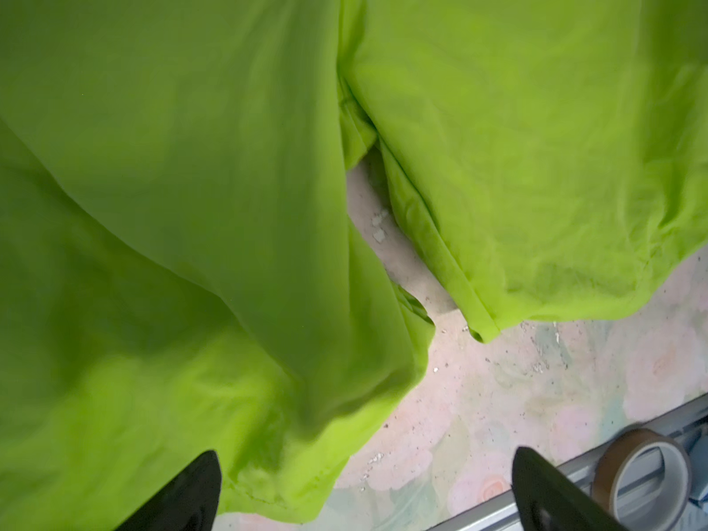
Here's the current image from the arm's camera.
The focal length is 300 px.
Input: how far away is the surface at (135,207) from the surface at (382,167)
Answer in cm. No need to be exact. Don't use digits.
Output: Twelve centimetres
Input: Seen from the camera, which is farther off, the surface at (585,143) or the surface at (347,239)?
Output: The surface at (585,143)
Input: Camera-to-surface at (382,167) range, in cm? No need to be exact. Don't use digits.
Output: Eighteen centimetres
